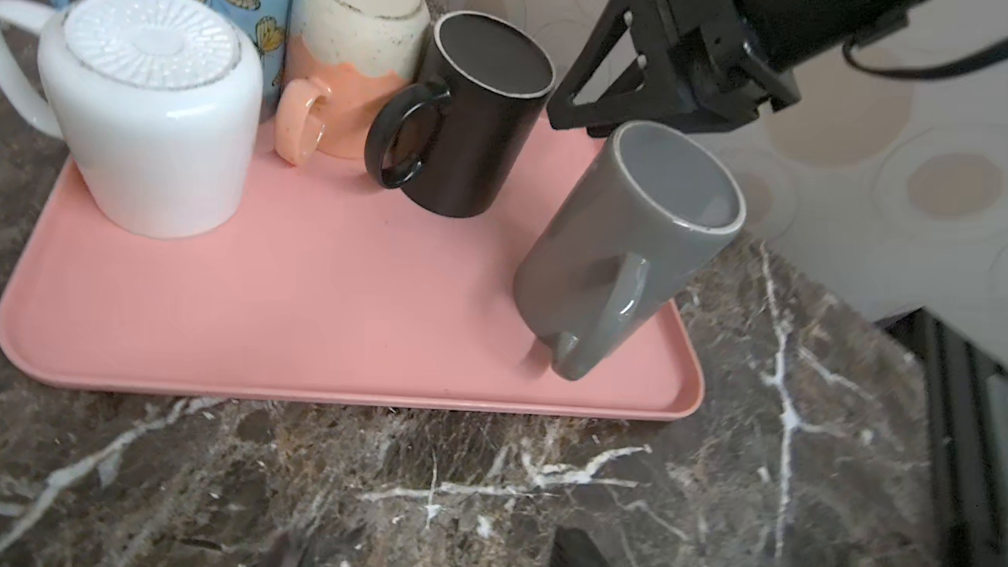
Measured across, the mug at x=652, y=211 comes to 7 cm.
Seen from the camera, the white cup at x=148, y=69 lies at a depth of 22 cm.
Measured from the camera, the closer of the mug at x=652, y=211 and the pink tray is the mug.
